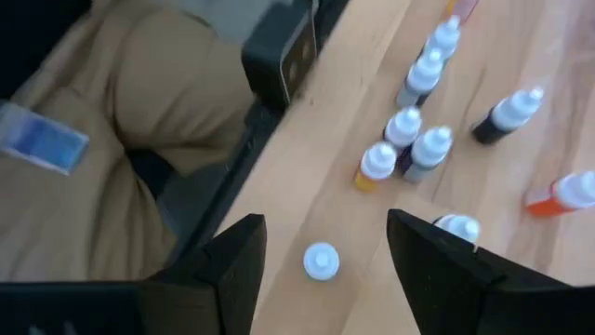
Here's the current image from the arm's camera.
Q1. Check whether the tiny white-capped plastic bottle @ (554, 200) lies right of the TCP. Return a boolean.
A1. True

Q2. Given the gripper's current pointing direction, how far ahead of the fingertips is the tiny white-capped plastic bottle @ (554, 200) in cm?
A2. In the pointing direction, the distance still to close between the jaws and the tiny white-capped plastic bottle @ (554, 200) is 5.3 cm.

